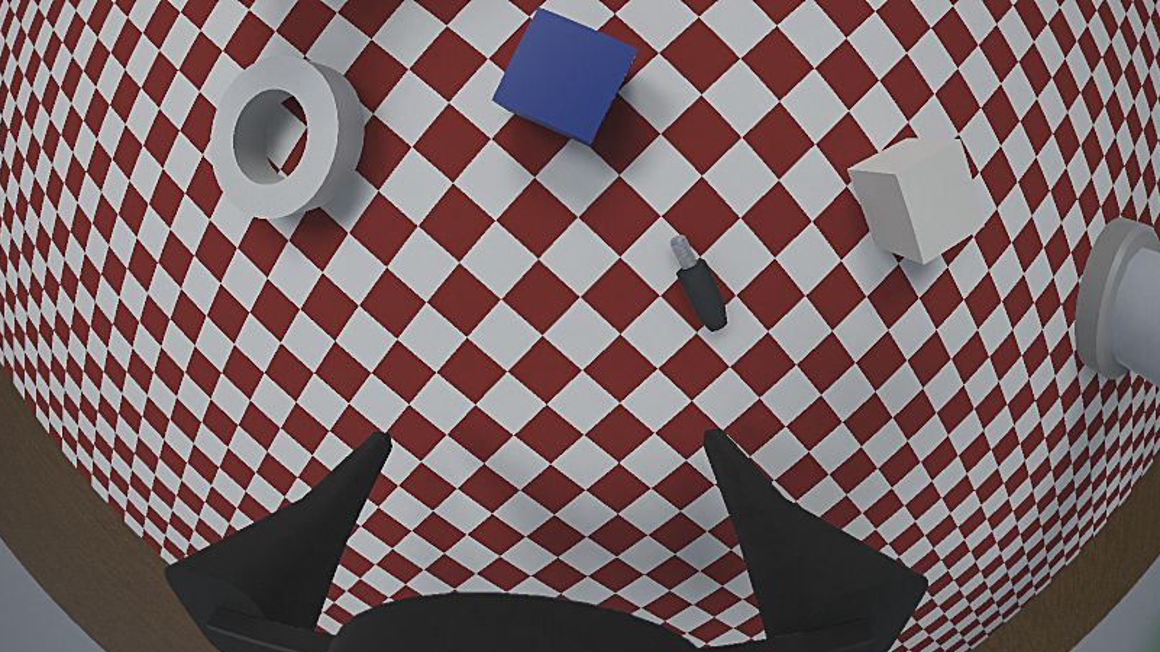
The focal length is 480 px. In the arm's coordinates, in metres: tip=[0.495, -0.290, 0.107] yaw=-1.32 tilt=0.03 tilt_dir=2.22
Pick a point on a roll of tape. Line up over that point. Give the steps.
Roll of tape: at (249, 125)
Going straight down, the gripper lands at: (551, 389)
Gap right in the picture ≈ -0.103 m
Gap up in the picture ≈ 0.105 m
Picture right, in the arm's axes = (cos(yaw), sin(yaw)) = (cos(-1.32), sin(-1.32)) = (0.248, -0.969)
Picture up, in the arm's axes = (-sin(yaw), cos(yaw)) = (0.969, 0.248)
Move = gap right · picture right + gap up · picture up = -0.103 · (0.248, -0.969) + 0.105 · (0.969, 0.248) = (0.076, 0.126) m
Target = tip + move = (0.495, -0.290) + (0.076, 0.126) = (0.571, -0.164) m
Length of the move = √(0.076² + 0.126²) = 0.147 m
Lined up to begin with (within 0.02 m)? 0.147 ≥ 0.02, so no
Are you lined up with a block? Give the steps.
Block: at (564, 76)
Going straight down, the gripper lands at: (551, 389)
Gap right in the picture ≈ 0.008 m
Gap up in the picture ≈ 0.102 m
Picture right, in the arm's axes = (cos(yaw), sin(yaw)) = (cos(-1.32), sin(-1.32)) = (0.248, -0.969)
Picture up, in the arm's axes = (-sin(yaw), cos(yaw)) = (0.969, 0.248)
Move = gap right · picture right + gap up · picture up = 0.008 · (0.248, -0.969) + 0.102 · (0.969, 0.248) = (0.101, 0.018) m
Target = tip + move = (0.495, -0.290) + (0.101, 0.018) = (0.596, -0.272) m
Length of the move = √(0.101² + 0.018²) = 0.103 m
Lined up (within 0.02 m)? 0.103 ≥ 0.02, so no
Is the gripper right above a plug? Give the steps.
Plug: at (700, 286)
Going straight down, the gripper lands at: (551, 389)
Gap right in the picture ≈ 0.049 m
Gap up in the picture ≈ 0.041 m
Picture right, in the arm's axes = (cos(yaw), sin(yaw)) = (cos(-1.32), sin(-1.32)) = (0.248, -0.969)
Picture up, in the arm's axes = (-sin(yaw), cos(yaw)) = (0.969, 0.248)
Move = gap right · picture right + gap up · picture up = 0.049 · (0.248, -0.969) + 0.041 · (0.969, 0.248) = (0.052, -0.037) m
Target = tip + move = (0.495, -0.290) + (0.052, -0.037) = (0.547, -0.327) m
Length of the move = √(0.052² + (-0.037)²) = 0.064 m
Lined up (within 0.02 m)? 0.064 ≥ 0.02, so no
